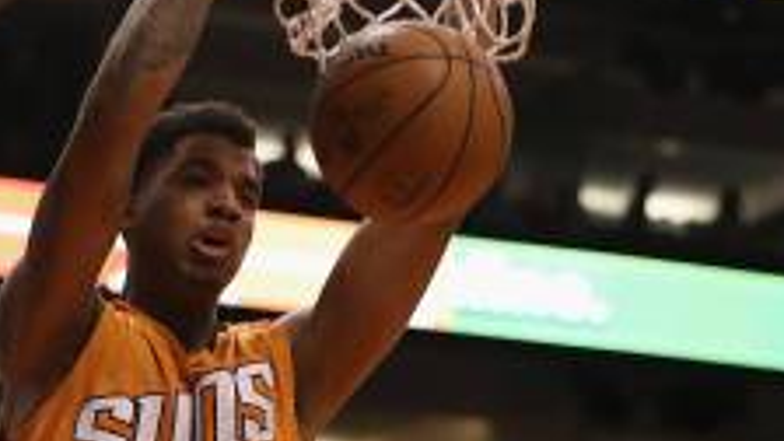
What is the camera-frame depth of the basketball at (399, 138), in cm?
532.0
